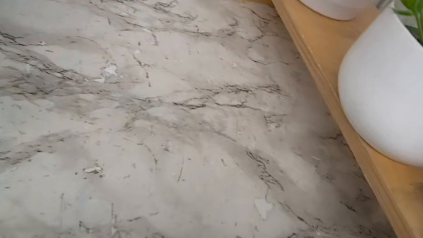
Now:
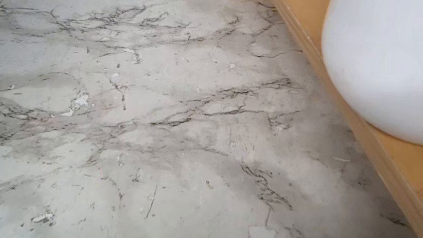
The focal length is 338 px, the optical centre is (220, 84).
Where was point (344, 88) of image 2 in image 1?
[353, 113]
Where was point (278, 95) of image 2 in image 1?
[271, 98]
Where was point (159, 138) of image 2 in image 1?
[181, 117]
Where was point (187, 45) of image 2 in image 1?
[196, 37]
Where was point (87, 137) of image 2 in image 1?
[120, 105]
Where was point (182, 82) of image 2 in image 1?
[195, 71]
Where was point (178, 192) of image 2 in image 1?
[200, 164]
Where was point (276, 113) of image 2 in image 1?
[269, 113]
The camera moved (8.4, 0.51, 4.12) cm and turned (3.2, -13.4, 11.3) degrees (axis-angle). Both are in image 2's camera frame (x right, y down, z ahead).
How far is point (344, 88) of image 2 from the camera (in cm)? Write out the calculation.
Same point in image 1: (353, 113)
Lens distortion: small
With the camera's turn undone = (353, 113) rotated by (-3.2, 13.4, -11.3) degrees = (462, 98)
Shift in x = 462 - 344 = 118 px
Pixels from centre = 462 - 220 = 242 px
Depth = (focal length * move right - pixels from centre * move ahead) / shift = (338 * 8.4 - 242 * 4.12) / 118 = (2839.2 - 997.04) / 118 = 1842.16 / 118 = 15.6 cm
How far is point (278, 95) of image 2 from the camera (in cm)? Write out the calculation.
Same point in image 1: (271, 98)
Lens distortion: small
With the camera's turn undone = (271, 98) rotated by (-3.2, 13.4, -11.3) degrees = (360, 99)
Shift in x = 360 - 278 = 82 px
Pixels from centre = 360 - 220 = 140 px
Depth = (focal length * move right - pixels from centre * move ahead) / shift = (338 * 8.4 - 140 * 4.12) / 82 = (2839.2 - 576.8) / 82 = 2262.4 / 82 = 27.6 cm
